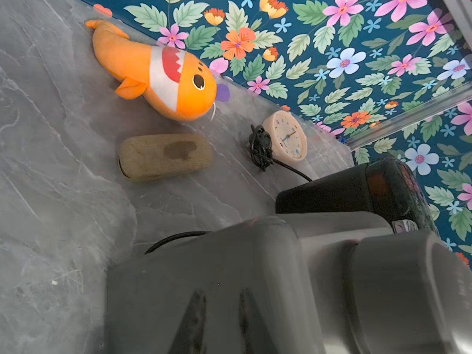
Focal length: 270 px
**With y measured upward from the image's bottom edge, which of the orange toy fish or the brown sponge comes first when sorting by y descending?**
the orange toy fish

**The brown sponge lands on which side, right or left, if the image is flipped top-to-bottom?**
left

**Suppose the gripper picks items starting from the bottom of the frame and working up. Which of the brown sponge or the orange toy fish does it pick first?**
the brown sponge

